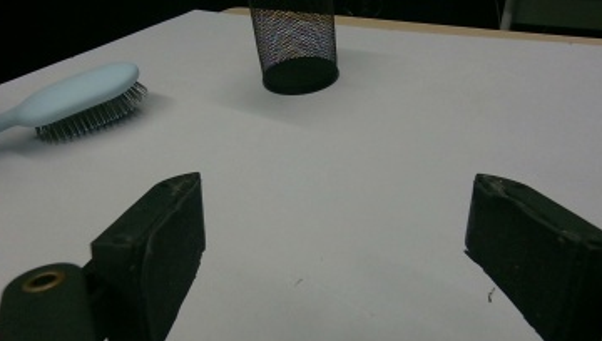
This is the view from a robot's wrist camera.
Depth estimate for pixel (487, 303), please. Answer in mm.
around 173 mm
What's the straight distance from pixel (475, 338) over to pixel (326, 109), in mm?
around 226 mm
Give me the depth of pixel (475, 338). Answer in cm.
around 16.1 cm
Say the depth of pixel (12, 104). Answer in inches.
around 17.0 in
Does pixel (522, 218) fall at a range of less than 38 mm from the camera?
nope
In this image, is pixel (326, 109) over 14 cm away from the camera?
yep
